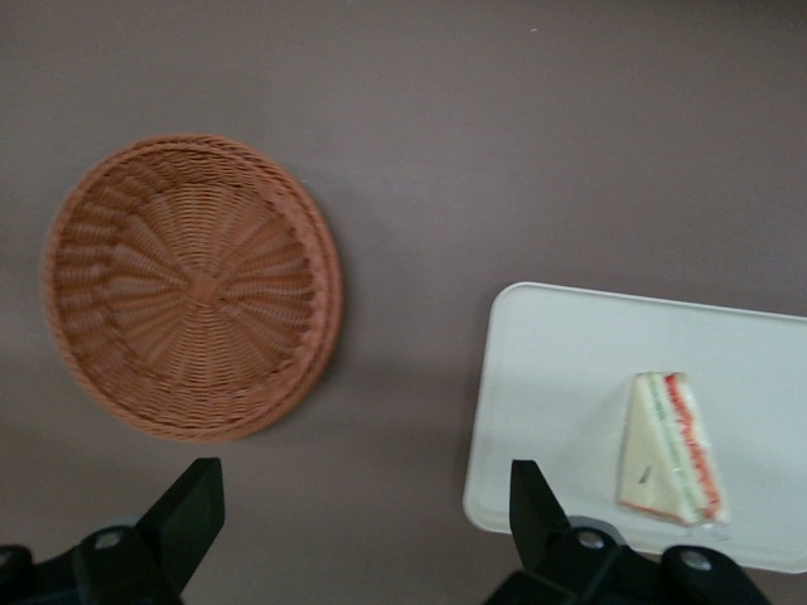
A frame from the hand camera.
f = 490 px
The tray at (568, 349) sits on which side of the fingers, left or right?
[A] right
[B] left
A
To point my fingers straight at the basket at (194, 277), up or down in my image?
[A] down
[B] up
B
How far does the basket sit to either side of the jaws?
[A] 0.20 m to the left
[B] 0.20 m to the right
A
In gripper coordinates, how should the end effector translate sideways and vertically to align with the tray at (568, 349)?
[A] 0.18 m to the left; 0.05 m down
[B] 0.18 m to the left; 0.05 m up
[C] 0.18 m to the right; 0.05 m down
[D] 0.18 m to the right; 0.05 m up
C
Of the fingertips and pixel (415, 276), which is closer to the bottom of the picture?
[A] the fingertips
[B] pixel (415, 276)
A
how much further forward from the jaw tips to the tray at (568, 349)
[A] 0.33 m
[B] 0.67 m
A
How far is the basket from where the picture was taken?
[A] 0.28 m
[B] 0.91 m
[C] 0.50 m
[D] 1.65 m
C
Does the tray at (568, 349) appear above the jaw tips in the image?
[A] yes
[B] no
A
